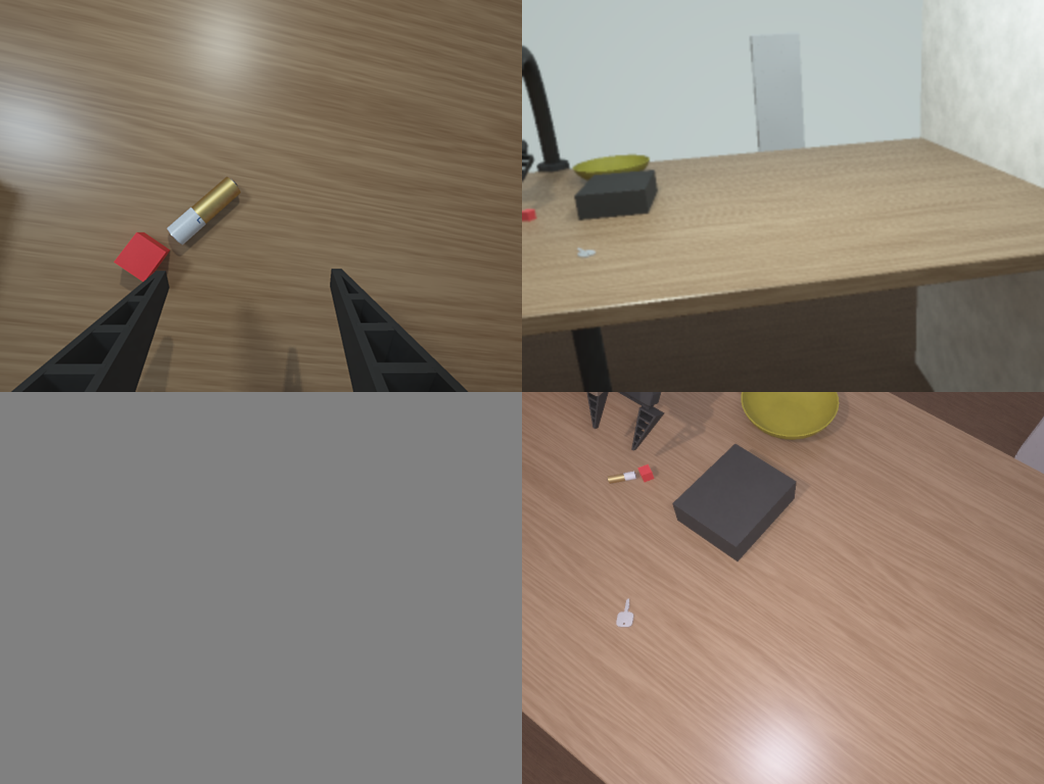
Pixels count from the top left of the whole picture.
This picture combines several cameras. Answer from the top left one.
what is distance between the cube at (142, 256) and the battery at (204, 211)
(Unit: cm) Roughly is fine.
4cm
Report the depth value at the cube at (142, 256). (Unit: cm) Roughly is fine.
17cm
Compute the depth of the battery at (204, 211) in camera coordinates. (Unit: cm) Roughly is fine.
19cm
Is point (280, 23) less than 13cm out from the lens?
No
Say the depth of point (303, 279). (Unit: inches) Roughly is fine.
8in
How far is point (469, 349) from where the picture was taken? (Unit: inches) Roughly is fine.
9in
